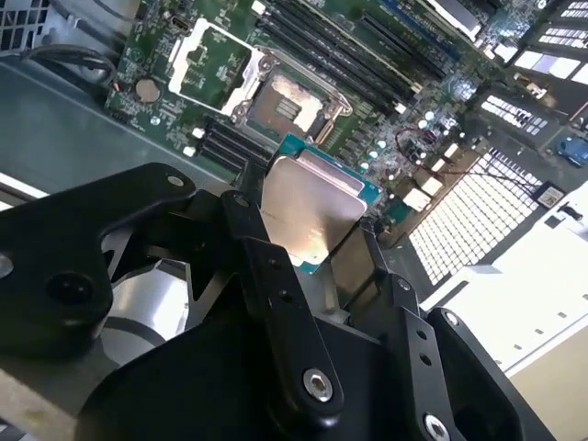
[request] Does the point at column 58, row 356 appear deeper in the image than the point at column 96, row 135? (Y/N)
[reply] N
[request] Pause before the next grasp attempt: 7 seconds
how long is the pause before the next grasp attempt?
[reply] 7 seconds
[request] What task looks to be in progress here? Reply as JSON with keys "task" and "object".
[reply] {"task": "installing or removing a processor on a motherboard", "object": "cpu"}
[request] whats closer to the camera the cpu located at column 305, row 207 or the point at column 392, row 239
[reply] Pretty sure it's the cpu located at column 305, row 207.
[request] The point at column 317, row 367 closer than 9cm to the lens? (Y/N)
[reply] Y
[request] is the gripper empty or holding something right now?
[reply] The gripper is holding something between its fingers.
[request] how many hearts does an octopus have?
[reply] Three hearts
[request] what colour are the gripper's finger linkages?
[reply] The finger linkages are black.
